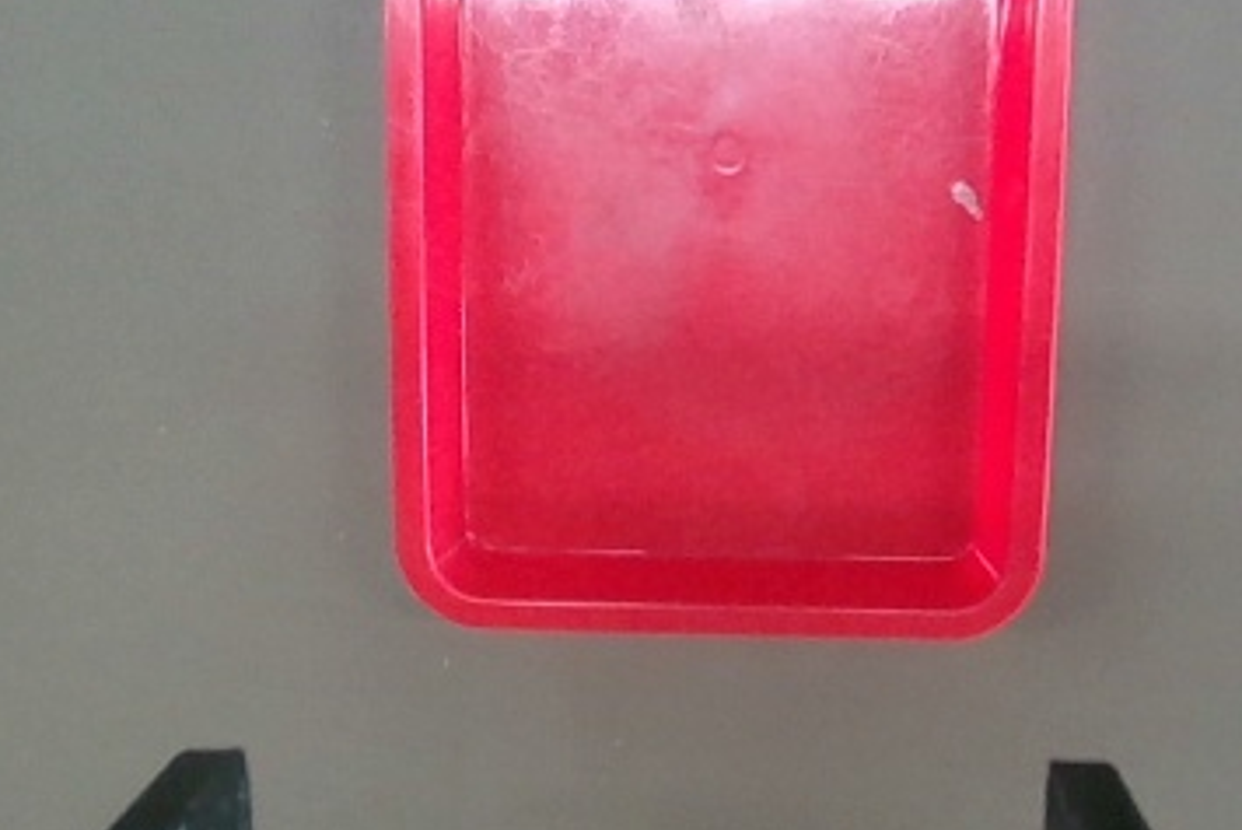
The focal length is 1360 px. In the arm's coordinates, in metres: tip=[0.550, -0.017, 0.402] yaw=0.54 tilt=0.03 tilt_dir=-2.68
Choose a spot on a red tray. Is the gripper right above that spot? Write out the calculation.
Red tray: at (729, 47)
Spot straight below the gripper: (740, 328)
Offset right in the picture ≈ -0.003 m
Offset up in the picture ≈ 0.115 m
Picture right, in the arm's axes = (cos(yaw), sin(yaw)) = (cos(0.54), sin(0.54)) = (0.858, 0.514)
Picture up, in the arm's axes = (-sin(yaw), cos(yaw)) = (-0.514, 0.858)
Move = offset right × picture right + offset up × picture up = -0.003 × (0.858, 0.514) + 0.115 × (-0.514, 0.858) = (-0.062, 0.097) m
New position = tip + move = (0.550, -0.017) + (-0.062, 0.097) = (0.488, 0.080) m
Distance to move = √((-0.062)² + 0.097²) = 0.115 m
Lined up (within 0.02 m)? 0.115 ≥ 0.02, so no
